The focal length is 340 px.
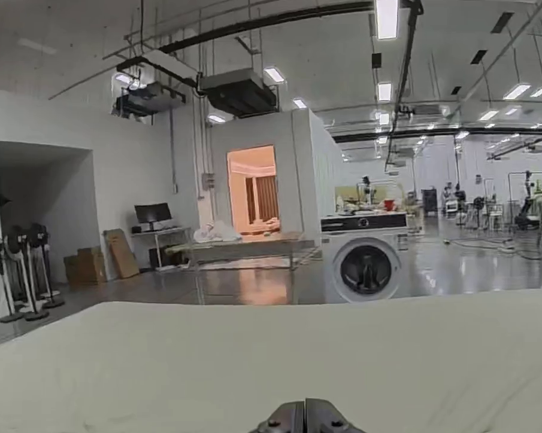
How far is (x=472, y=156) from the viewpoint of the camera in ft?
25.026

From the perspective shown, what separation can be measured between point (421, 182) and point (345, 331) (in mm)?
8108

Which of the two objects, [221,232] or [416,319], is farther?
[221,232]

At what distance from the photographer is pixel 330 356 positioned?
760 millimetres

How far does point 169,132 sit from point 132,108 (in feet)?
3.469

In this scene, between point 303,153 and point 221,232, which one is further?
point 303,153

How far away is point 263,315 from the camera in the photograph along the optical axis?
115.4 cm

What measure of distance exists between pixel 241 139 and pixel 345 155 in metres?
2.844

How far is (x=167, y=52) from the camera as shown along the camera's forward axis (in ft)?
16.780

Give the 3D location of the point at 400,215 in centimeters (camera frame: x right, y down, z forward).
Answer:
(85.7, -2.1, 215.7)

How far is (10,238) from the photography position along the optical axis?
132.73 inches

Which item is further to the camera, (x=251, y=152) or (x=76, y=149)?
(x=251, y=152)

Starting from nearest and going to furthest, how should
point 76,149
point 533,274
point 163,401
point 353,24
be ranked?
point 163,401 → point 533,274 → point 76,149 → point 353,24

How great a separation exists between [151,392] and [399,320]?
719 millimetres

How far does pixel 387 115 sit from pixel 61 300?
8.449 meters

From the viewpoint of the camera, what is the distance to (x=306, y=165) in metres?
7.366

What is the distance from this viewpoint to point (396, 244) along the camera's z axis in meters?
2.152

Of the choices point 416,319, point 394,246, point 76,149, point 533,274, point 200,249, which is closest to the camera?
point 416,319

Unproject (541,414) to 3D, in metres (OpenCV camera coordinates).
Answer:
(0.439, 0.316, 0.369)

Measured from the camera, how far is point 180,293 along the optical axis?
437.4 centimetres

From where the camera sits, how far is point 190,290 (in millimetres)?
4499

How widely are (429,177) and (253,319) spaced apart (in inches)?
319.18

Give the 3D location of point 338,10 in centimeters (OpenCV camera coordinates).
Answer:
(90.9, -309.4, 444.6)
